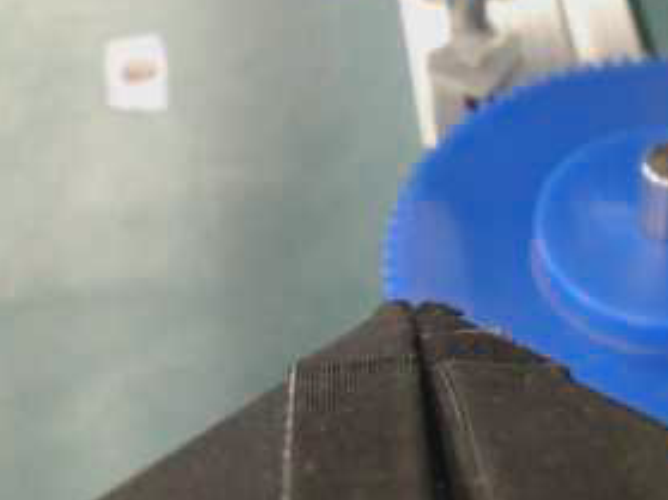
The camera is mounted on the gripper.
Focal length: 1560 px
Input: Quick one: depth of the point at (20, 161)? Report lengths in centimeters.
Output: About 44.8 cm.
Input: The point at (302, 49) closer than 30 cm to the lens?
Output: no
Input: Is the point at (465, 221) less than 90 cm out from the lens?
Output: yes
